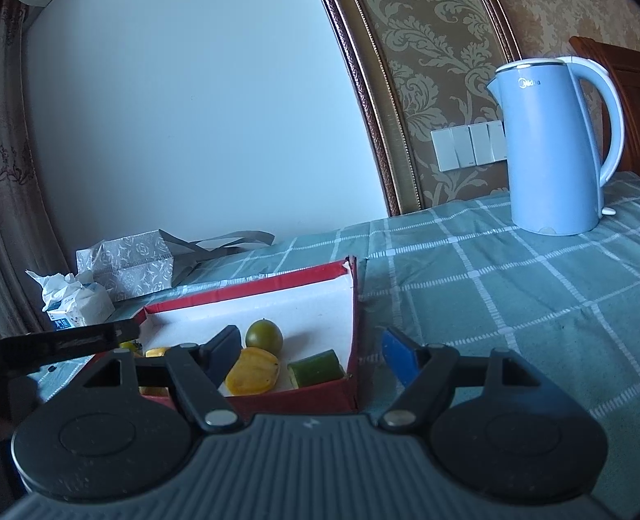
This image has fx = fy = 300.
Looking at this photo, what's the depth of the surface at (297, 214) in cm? About 75.7 cm from the camera.
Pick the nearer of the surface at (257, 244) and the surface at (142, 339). It looks like the surface at (142, 339) is nearer.
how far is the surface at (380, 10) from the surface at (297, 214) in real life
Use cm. They're about 53.9 cm apart.
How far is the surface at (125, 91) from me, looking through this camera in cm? Approximately 69.3 cm.
